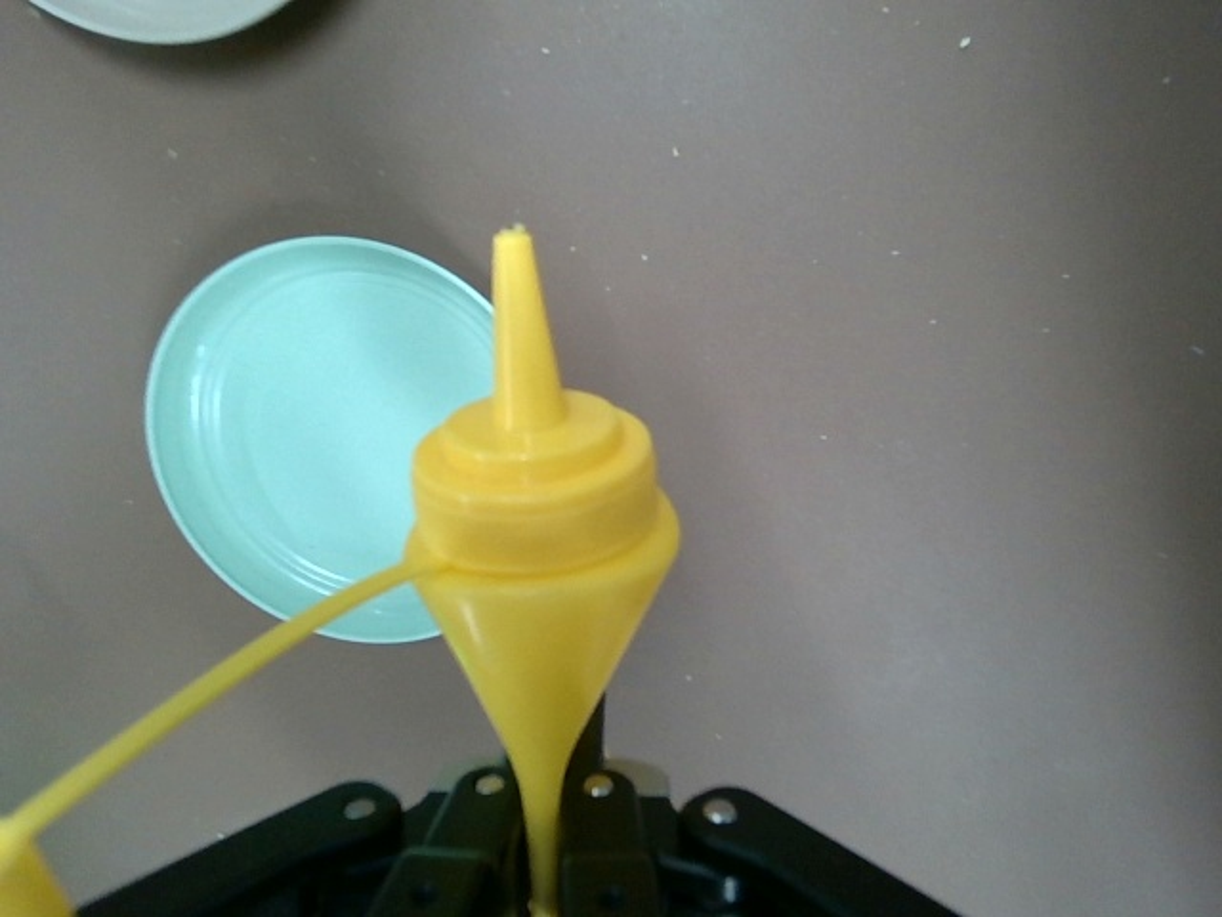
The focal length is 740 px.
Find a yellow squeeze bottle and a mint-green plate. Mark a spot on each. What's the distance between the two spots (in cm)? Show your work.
Yellow squeeze bottle: at (545, 530), depth: about 11.1 cm
Mint-green plate: at (312, 362), depth: about 35.4 cm
Offset across the image: about 14.7 cm
Depth offset = 35.4 - 11.1 = 24.3 cm
Distance = sqrt(offset across the image^2 + depth offset^2) = sqrt(14.7^2 + 24.3^2) = 28.4 cm
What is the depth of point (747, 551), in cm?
38.0
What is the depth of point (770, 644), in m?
0.396
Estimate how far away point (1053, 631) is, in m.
0.385
